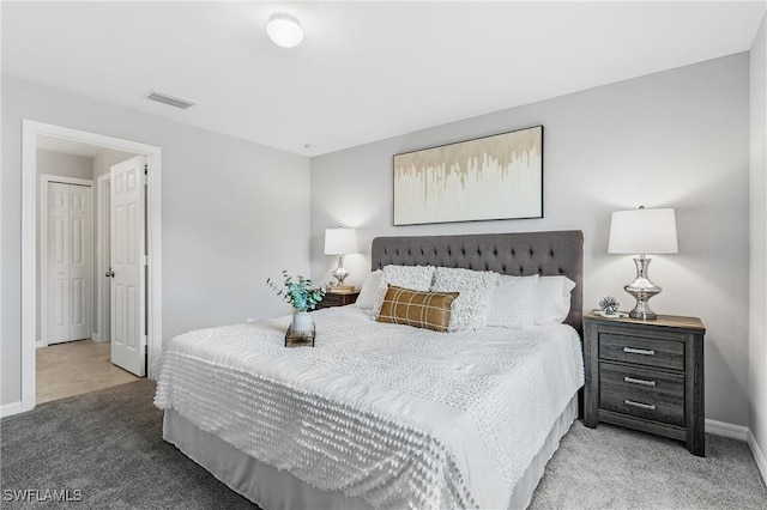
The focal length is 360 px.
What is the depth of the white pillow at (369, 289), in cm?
353.9
